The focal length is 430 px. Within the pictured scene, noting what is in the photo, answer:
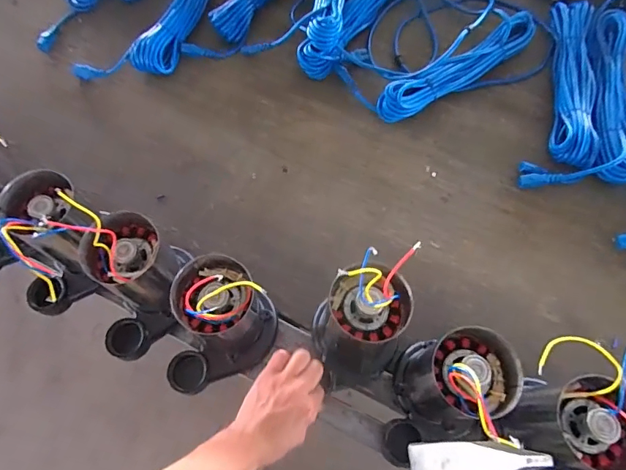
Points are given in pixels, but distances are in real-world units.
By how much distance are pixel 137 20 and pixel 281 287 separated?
71.0cm

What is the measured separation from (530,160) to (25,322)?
159.6cm

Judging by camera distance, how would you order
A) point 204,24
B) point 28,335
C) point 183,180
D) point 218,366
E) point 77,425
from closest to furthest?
1. point 218,366
2. point 183,180
3. point 204,24
4. point 28,335
5. point 77,425

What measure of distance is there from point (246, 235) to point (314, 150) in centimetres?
18.8

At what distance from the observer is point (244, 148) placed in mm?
749

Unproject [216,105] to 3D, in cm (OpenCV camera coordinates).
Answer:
(-18.2, -24.3, 79.9)

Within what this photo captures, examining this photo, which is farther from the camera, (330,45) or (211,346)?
(330,45)

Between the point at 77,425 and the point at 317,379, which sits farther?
the point at 77,425

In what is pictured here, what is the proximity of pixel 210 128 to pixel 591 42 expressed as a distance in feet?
2.376

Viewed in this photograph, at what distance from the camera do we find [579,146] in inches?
28.17

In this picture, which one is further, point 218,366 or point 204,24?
point 204,24

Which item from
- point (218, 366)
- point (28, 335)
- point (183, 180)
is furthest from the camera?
point (28, 335)

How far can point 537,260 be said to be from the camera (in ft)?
2.202

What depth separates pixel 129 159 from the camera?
709 millimetres

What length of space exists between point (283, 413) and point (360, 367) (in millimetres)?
139

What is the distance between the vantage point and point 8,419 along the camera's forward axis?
5.397 feet

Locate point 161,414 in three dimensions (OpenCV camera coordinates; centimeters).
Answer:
(-57.6, 68.0, 161.2)

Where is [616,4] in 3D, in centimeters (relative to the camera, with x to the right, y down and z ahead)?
(59.3, -45.1, 85.5)

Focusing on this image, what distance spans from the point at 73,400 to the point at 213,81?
139.6 cm

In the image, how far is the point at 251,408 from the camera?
1.631 feet

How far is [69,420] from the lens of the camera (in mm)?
1619

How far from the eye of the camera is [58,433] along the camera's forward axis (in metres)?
1.655

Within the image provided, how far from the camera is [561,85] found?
0.781 m
